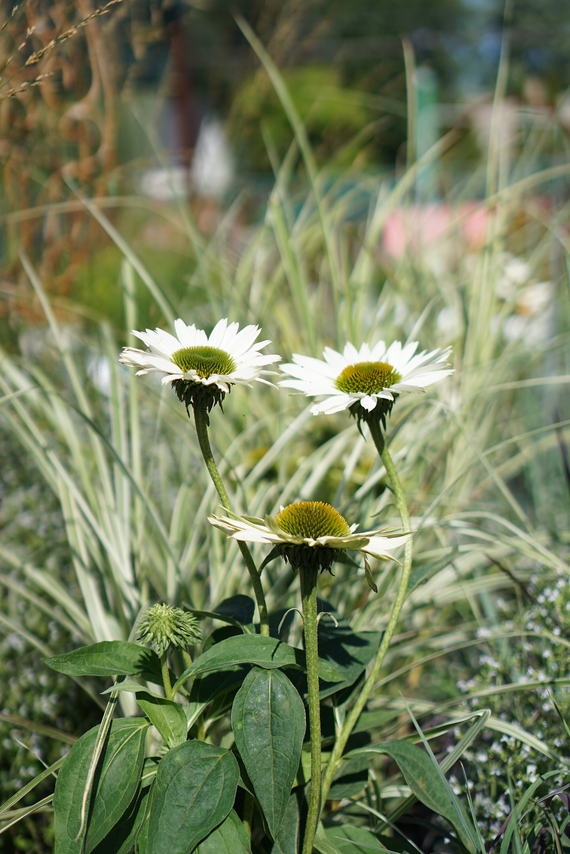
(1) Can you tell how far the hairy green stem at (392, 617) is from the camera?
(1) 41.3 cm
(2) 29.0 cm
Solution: 1
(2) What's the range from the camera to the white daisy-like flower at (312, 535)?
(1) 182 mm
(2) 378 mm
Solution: 2
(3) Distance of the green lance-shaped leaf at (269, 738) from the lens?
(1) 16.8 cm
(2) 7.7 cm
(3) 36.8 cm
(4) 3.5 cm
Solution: 3
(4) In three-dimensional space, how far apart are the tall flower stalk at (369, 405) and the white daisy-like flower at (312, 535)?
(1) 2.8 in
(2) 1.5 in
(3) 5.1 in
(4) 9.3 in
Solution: 1
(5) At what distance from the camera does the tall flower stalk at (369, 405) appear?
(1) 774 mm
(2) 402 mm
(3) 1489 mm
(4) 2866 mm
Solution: 2
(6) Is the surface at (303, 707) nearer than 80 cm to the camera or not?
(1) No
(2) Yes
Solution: 2
